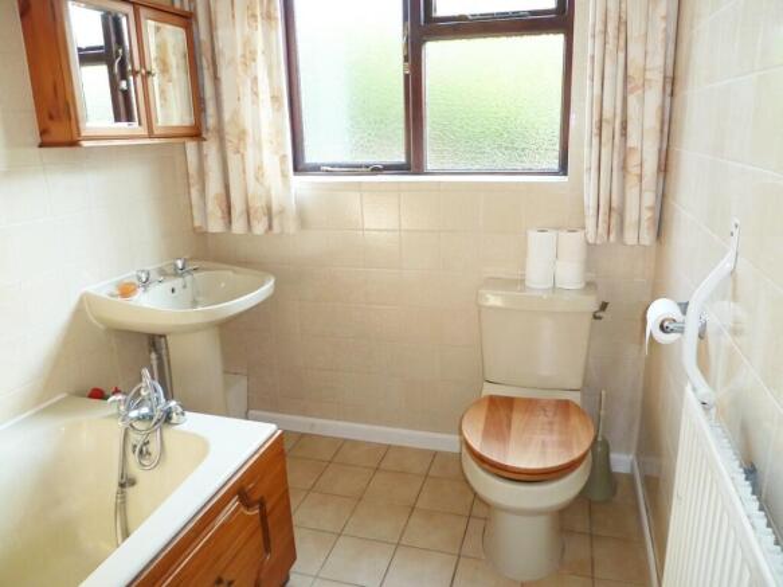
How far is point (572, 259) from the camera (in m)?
1.869
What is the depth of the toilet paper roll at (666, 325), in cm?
143.8
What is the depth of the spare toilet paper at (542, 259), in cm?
197.2
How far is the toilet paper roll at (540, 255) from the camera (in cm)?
197.2
